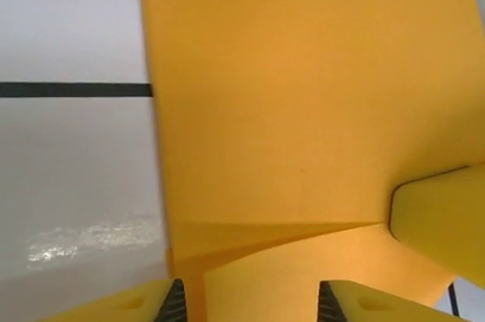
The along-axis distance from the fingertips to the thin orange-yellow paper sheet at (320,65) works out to 0.070 m.
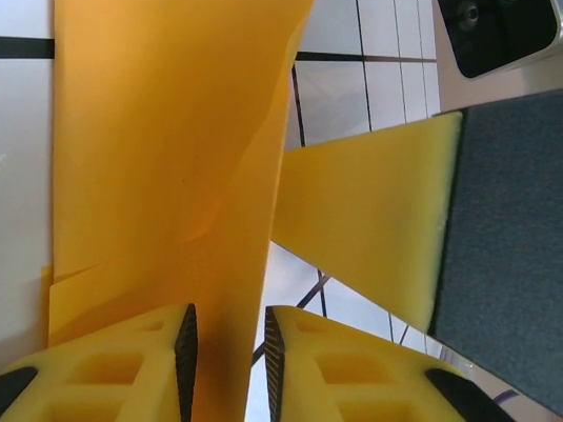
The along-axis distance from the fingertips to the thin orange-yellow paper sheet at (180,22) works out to 0.051 m.
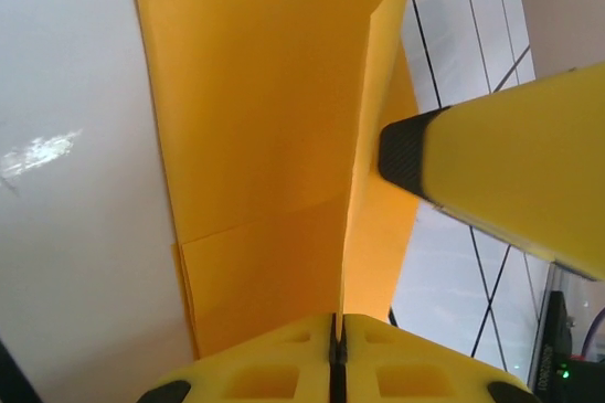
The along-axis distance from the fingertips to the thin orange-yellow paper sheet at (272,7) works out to 0.043 m.
